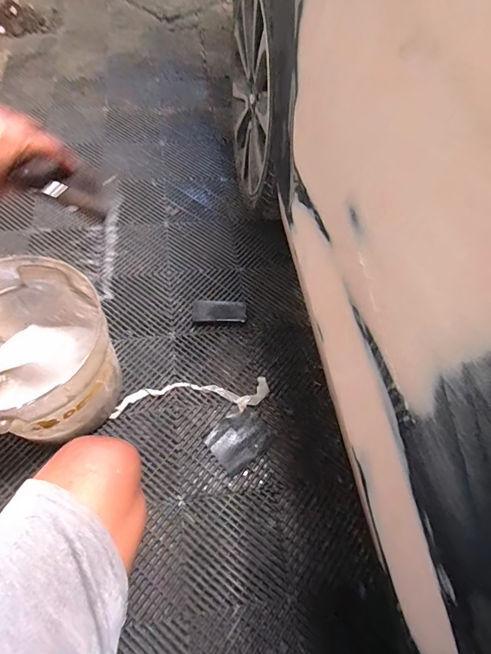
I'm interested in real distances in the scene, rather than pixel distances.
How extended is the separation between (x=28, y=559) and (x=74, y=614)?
79 millimetres

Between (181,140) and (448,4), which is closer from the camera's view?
(448,4)

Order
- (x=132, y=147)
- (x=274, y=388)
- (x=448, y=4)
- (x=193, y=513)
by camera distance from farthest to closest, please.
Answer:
(x=132, y=147) > (x=274, y=388) > (x=193, y=513) > (x=448, y=4)

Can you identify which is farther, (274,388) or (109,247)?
(109,247)

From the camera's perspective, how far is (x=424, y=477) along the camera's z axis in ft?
1.31

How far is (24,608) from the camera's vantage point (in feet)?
1.37

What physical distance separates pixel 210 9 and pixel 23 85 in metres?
0.97

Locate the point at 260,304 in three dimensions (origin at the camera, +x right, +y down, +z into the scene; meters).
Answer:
(0.042, -0.063, 1.082)

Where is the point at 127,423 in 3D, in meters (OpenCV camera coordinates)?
(-0.272, 0.222, 0.905)

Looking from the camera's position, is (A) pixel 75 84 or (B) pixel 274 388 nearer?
(B) pixel 274 388

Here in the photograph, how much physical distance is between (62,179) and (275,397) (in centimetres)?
66.0

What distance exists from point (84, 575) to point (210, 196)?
3.656ft

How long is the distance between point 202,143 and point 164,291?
65.5 cm

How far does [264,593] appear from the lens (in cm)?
75.4

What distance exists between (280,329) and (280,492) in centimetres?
40.4

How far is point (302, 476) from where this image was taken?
86.6cm

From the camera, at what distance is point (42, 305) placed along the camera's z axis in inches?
33.41

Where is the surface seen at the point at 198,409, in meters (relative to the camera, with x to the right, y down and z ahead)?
(-0.111, 0.197, 0.930)

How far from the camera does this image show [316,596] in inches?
29.89

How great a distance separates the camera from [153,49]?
174.9cm

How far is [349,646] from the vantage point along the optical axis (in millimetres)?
723

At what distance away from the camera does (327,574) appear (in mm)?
779

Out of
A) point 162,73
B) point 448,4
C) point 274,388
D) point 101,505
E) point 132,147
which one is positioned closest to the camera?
point 448,4
